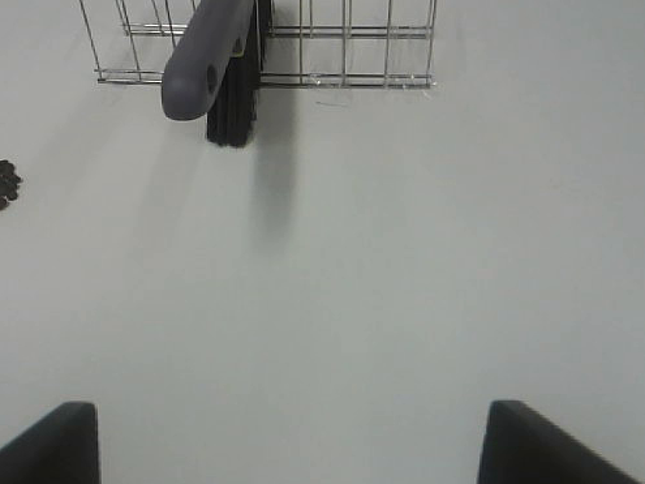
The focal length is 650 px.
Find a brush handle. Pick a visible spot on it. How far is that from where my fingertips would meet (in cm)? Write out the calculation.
Where the fingertips would meet: at (290, 447), depth: about 12.0 cm
Brush handle: at (218, 29), depth: about 35.5 cm
Ahead = object depth - fingertip depth = 35.5 - 12.0 = 23.5 cm
Right of the fingertips: about -3.9 cm
Down from the fingertips: about -16.6 cm
Distance = sqrt(ahead^2 + right^2 + down^2) = sqrt(23.5^2 + (-3.9)^2 + (-16.6)^2) = 29.0 cm
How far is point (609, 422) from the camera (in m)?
0.369
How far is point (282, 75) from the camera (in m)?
0.584
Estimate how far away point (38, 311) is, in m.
0.433
